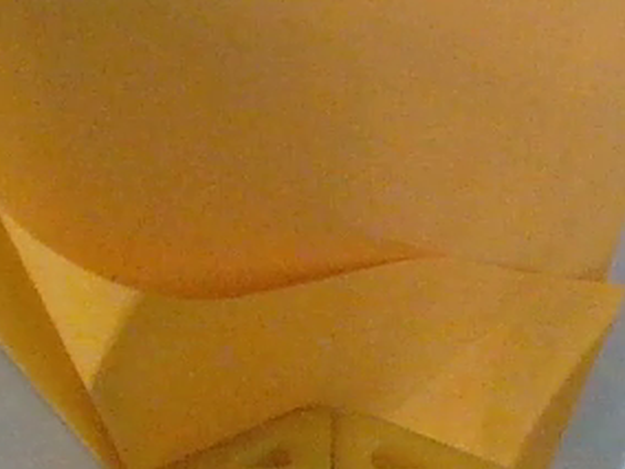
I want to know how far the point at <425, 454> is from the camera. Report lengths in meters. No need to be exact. About 0.08 m from the camera.
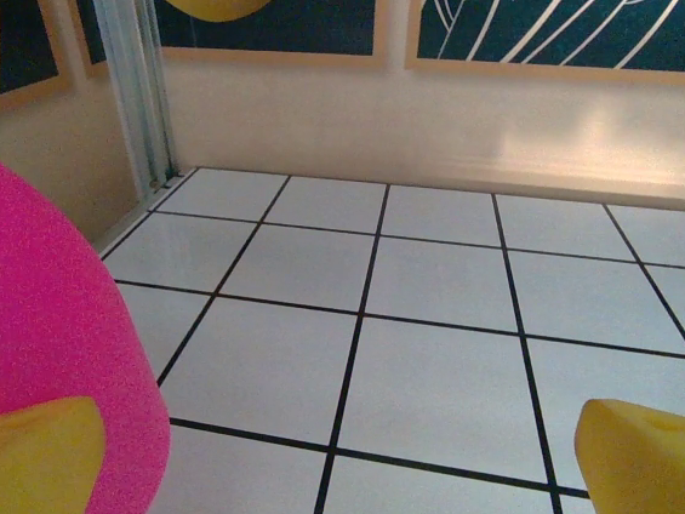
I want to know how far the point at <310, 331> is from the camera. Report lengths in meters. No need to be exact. About 0.30 m from the camera.
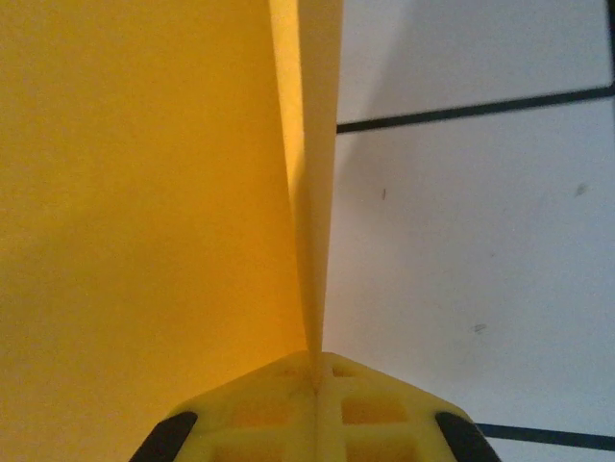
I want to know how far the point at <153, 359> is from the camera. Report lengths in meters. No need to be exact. About 0.15 m from the camera.
